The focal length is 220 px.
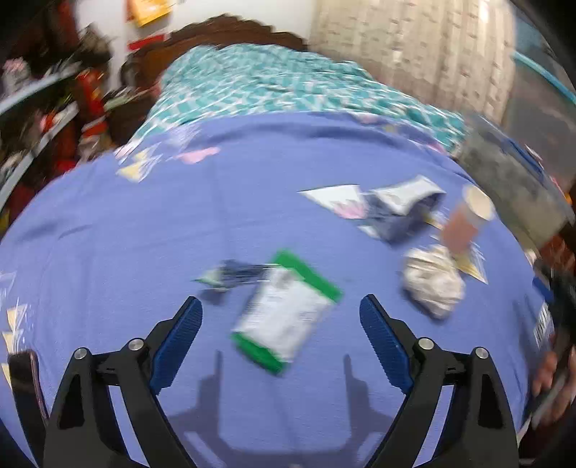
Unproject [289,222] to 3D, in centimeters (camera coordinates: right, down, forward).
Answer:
(0.8, -2.2, 24.5)

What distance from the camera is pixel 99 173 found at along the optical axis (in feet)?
1.01

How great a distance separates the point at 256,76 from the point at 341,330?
52.28 inches

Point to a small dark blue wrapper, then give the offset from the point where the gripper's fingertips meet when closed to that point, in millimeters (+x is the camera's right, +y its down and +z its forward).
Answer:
(234, 275), offset (-38, -8, 41)

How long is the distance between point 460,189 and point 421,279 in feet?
1.12

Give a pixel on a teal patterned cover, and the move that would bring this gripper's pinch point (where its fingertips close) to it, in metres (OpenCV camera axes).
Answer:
(273, 86), offset (-0.045, -0.775, 0.730)

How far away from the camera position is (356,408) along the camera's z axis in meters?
0.12

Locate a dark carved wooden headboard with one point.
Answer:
(230, 32)

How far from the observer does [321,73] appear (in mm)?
1209

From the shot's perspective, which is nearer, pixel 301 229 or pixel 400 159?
pixel 301 229

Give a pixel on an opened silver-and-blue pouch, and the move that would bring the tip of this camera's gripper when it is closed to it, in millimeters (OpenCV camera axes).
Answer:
(403, 205), offset (129, -74, 79)

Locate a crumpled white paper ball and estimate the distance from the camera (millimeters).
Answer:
(434, 284), 163 millimeters

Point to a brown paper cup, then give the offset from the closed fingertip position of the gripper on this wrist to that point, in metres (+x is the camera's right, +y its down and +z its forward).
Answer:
(466, 221), offset (0.202, -0.057, 0.050)

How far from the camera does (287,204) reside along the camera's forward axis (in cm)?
26.4

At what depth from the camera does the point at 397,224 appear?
21.4 cm

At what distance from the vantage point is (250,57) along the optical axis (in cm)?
132.2

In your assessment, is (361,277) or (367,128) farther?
(367,128)

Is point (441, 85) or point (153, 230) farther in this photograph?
point (441, 85)

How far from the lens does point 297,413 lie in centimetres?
12.2

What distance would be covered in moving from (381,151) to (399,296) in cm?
33.6

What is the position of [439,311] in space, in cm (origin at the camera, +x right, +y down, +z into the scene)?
(14.5, 6.4, 16.0)

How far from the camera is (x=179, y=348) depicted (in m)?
0.08

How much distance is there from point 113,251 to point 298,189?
0.24 m
